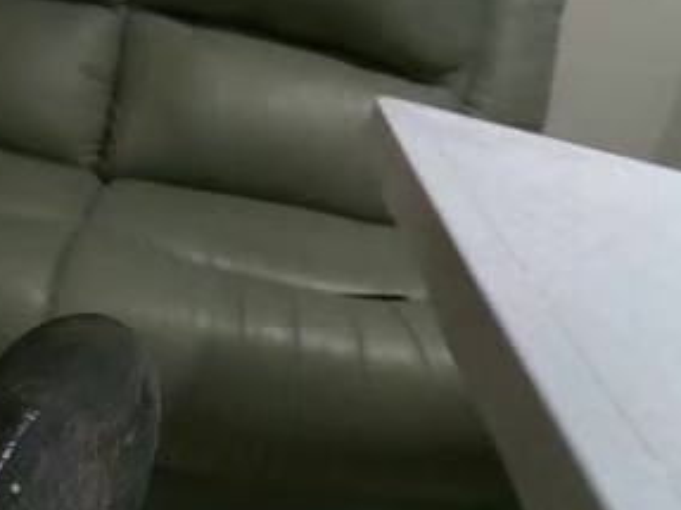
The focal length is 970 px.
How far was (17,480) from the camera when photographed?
0.226ft

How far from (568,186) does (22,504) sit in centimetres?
68.9

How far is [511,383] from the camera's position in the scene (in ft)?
1.36

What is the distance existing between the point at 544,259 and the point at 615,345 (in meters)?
0.10

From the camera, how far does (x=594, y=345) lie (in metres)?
0.45

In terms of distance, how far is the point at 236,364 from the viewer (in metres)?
0.97

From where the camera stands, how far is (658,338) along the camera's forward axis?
19.16 inches

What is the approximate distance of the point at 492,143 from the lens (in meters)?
0.77

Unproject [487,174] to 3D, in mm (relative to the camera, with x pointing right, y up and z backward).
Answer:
(108, 57, -699)

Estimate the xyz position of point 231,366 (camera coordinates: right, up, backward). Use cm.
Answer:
(-10.7, -11.3, -97.1)

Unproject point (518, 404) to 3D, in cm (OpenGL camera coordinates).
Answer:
(7.6, -6.4, -40.3)

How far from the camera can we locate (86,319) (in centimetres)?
9.8

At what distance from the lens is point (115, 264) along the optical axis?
3.345ft

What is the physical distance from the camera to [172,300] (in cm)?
98.9

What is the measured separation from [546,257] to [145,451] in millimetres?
484
